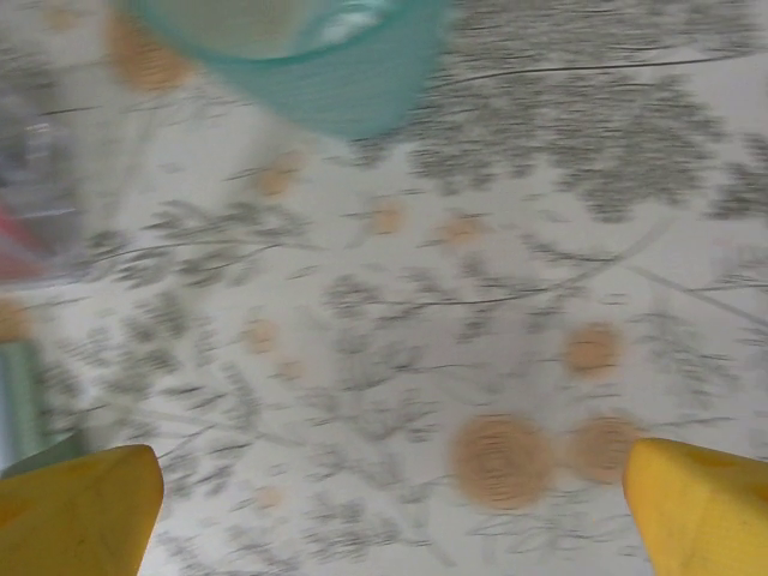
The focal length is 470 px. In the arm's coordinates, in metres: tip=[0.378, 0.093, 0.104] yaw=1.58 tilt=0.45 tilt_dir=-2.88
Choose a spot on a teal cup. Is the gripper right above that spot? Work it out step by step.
Teal cup: pixel (324, 59)
Going straight down, the gripper lands at: (418, 377)
Error right in the image ≈ -0.034 m
Error up in the image ≈ 0.125 m
Image right, in the arm's axes = (cos(yaw), sin(yaw)) = (cos(1.58), sin(1.58)) = (-0.009, 1.000)
Image up, in the arm's axes = (-sin(yaw), cos(yaw)) = (-1.000, -0.009)
Move = error right * image right + error up * image up = -0.034 * (-0.009, 1.000) + 0.125 * (-1.000, -0.009) = (-0.125, -0.035) m
New position = tip + move = (0.378, 0.093) + (-0.125, -0.035) = (0.253, 0.058) m
Distance to move = sqrt((-0.125)^2 + (-0.035)^2) = 0.130 m
Lined up (within 0.02 m)? 0.130 >= 0.02, so no
